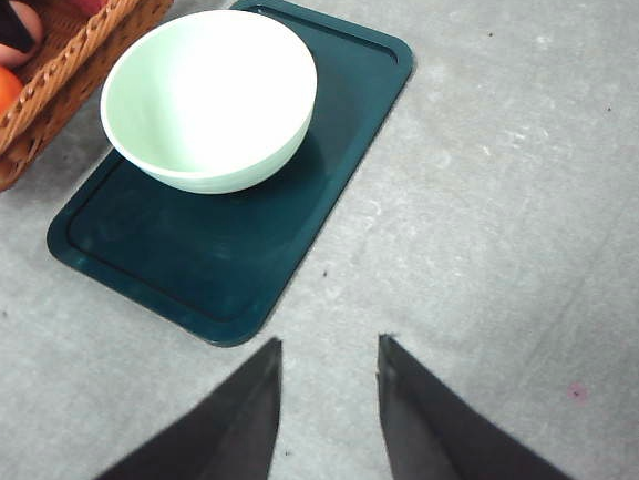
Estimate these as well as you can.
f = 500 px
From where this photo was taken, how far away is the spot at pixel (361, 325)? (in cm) 30.4
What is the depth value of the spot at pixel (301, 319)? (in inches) 12.1
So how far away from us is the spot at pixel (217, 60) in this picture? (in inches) 13.8
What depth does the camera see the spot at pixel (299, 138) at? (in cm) 30.6
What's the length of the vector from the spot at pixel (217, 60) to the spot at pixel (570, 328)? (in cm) 28.7
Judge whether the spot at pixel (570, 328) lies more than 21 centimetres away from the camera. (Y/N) Y
